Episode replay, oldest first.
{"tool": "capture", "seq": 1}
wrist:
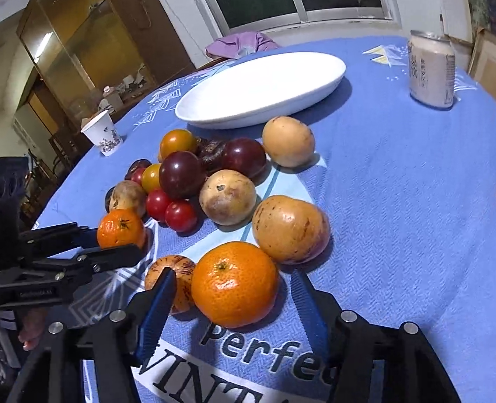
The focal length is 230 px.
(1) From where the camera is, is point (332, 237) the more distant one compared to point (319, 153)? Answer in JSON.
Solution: {"value": false}
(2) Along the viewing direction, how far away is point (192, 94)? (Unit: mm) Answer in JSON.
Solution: {"value_mm": 353}
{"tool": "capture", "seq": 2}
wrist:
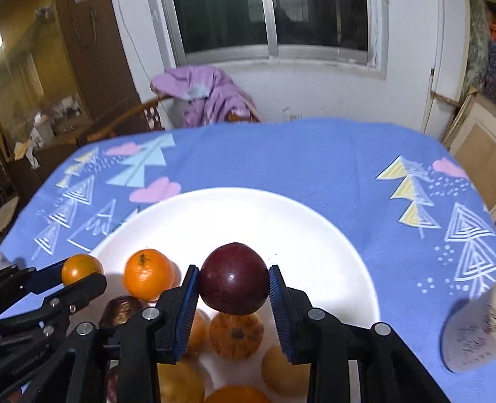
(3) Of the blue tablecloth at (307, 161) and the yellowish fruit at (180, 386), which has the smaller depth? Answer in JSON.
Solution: {"value": "yellowish fruit"}
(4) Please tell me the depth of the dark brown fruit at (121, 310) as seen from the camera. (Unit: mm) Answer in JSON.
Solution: {"value_mm": 146}
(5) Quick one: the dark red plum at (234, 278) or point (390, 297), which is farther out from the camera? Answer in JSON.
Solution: {"value": "point (390, 297)"}
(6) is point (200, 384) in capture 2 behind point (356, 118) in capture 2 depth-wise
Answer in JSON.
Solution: {"value": false}
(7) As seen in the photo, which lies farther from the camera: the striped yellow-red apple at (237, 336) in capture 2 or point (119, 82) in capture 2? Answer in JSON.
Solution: {"value": "point (119, 82) in capture 2"}
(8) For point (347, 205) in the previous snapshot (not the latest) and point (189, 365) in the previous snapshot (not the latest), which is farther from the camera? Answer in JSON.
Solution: {"value": "point (347, 205) in the previous snapshot (not the latest)"}
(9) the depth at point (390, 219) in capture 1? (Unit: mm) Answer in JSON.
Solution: {"value_mm": 131}
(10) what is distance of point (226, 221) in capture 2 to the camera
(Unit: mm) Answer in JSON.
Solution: {"value_mm": 229}
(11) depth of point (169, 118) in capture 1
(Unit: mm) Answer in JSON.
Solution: {"value_mm": 402}
